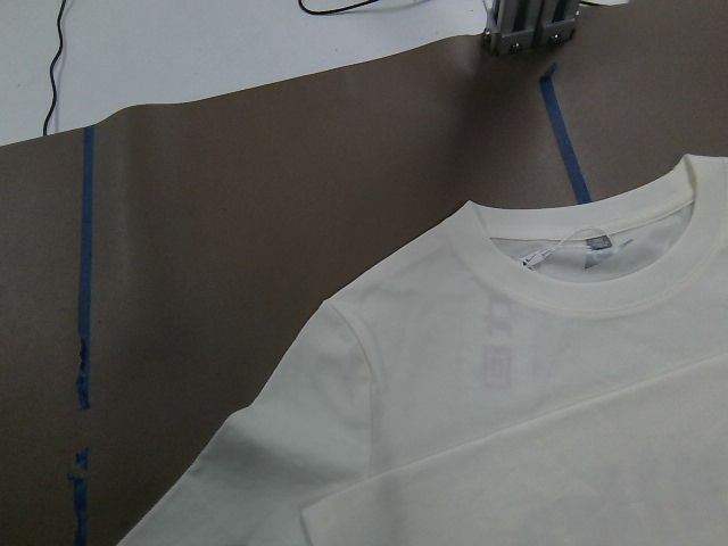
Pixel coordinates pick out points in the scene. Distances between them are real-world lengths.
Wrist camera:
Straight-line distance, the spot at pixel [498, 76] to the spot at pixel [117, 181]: 0.338 meters.
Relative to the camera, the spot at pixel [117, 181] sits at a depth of 0.456 meters.
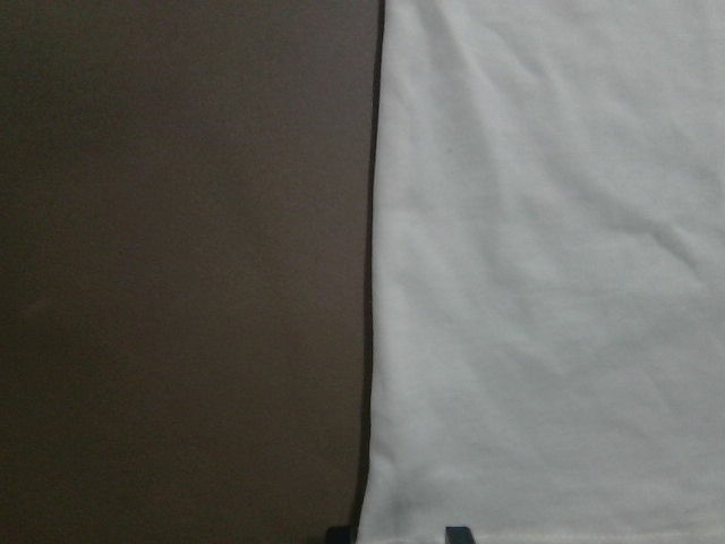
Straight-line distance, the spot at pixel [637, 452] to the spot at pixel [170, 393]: 0.148 meters.
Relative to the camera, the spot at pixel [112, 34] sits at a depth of 0.154 meters.
